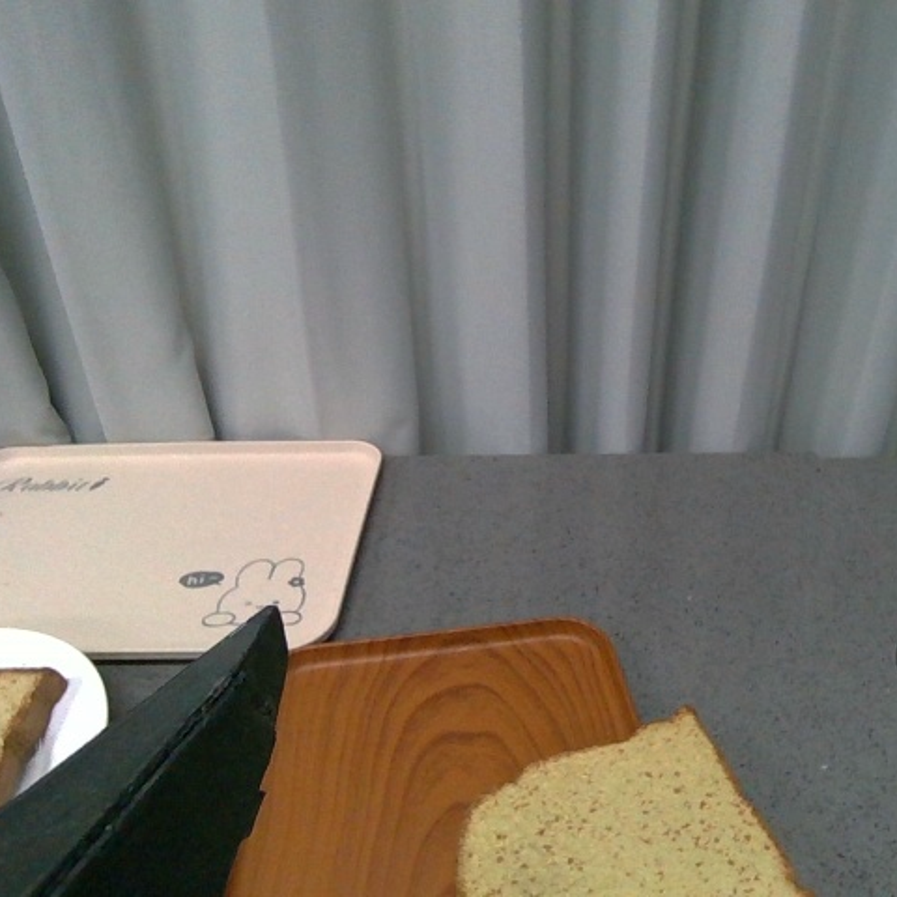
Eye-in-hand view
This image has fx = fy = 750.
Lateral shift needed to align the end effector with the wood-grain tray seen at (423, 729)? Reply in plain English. Roughly 0.063 meters to the left.
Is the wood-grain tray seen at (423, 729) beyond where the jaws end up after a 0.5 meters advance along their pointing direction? No.
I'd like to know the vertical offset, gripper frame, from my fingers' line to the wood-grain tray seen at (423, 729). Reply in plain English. Jog 0.285 meters down.
